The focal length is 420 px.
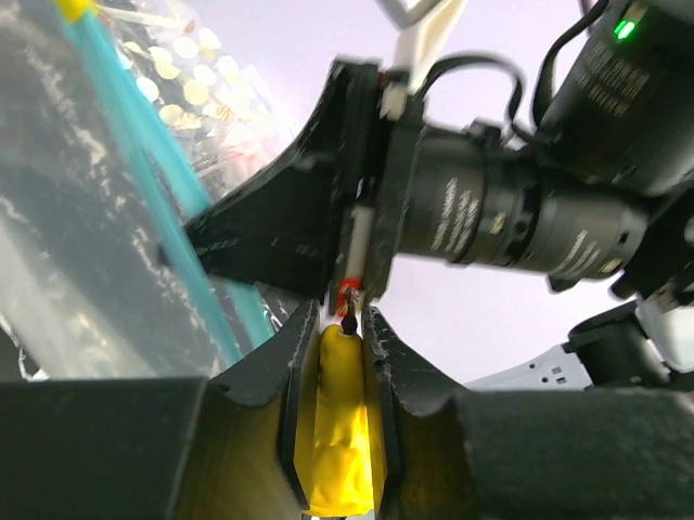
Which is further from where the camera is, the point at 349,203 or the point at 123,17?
the point at 123,17

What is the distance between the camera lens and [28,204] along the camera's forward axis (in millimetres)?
331

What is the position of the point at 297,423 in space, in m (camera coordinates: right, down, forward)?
(-0.010, 0.031, 0.083)

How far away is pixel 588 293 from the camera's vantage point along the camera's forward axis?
2.338ft

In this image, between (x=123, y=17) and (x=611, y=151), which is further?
(x=123, y=17)

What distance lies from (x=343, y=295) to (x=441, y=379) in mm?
92

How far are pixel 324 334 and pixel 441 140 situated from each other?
0.310 ft

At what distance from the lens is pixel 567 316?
732mm

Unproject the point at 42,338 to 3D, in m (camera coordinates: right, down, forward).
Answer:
(-0.218, 0.053, 0.298)

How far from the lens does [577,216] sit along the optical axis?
0.558 ft

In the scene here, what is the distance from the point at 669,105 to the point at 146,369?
39.4 centimetres

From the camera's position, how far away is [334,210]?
167mm

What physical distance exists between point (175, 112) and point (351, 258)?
433 millimetres

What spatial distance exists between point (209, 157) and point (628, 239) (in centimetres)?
46.3

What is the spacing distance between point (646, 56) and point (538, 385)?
1.203 ft

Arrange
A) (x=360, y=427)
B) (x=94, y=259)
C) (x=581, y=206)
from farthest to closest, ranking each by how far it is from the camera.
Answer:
(x=94, y=259)
(x=581, y=206)
(x=360, y=427)

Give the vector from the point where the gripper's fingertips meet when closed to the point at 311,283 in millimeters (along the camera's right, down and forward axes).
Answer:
(-14, -11, 39)

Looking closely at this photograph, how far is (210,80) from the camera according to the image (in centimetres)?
56.3

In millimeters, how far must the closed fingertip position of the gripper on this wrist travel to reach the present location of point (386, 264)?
30

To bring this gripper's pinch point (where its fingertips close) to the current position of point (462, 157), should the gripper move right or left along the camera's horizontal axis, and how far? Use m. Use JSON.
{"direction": "right", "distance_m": 0.048}

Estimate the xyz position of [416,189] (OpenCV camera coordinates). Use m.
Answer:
(0.027, -0.029, 0.166)

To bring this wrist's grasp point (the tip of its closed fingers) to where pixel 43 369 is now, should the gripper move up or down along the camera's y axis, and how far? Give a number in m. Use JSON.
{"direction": "down", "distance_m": 0.054}

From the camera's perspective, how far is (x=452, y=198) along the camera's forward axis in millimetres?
167

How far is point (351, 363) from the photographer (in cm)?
12.6

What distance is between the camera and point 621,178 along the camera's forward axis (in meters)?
0.150

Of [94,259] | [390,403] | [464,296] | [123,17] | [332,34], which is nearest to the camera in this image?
[390,403]

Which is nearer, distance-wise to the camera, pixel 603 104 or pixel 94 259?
pixel 603 104
